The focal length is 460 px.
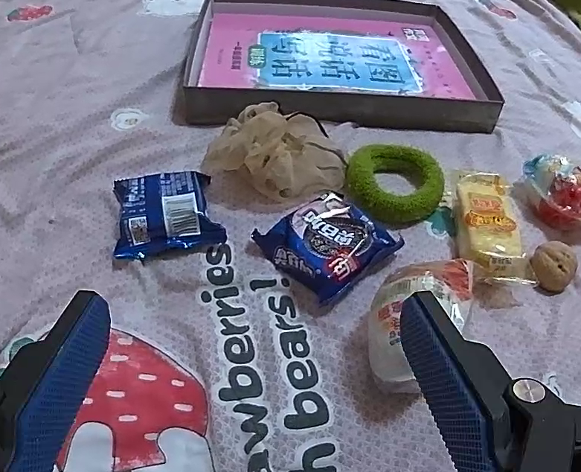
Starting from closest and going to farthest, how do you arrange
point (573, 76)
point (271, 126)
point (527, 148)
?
point (271, 126)
point (527, 148)
point (573, 76)

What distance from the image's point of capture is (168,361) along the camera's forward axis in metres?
0.233

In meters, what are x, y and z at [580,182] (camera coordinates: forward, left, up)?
(0.293, -0.218, 0.033)

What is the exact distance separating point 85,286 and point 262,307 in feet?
0.351

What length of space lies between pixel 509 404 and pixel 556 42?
68.3cm

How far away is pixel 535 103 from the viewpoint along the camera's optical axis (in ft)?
1.465

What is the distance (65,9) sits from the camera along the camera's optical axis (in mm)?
523

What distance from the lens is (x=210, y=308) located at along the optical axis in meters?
0.258

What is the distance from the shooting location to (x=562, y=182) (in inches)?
11.62

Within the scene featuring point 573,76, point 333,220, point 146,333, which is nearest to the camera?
point 146,333

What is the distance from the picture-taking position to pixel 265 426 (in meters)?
0.207

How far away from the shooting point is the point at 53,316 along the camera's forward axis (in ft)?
0.778

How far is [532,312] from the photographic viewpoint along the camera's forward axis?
259 millimetres

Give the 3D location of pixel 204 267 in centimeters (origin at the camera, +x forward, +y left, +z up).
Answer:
(27.9, 5.2, -2.0)

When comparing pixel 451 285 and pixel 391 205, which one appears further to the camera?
pixel 391 205

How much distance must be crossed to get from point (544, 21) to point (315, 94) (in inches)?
19.73

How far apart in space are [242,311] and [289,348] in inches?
1.42

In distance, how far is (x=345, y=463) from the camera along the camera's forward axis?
7.80 inches

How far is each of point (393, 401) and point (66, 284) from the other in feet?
0.644

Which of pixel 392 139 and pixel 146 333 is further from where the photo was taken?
pixel 392 139

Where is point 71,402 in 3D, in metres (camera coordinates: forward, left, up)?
(0.090, 0.048, -0.039)

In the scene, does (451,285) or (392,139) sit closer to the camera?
(451,285)

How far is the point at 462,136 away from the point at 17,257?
1.241 feet
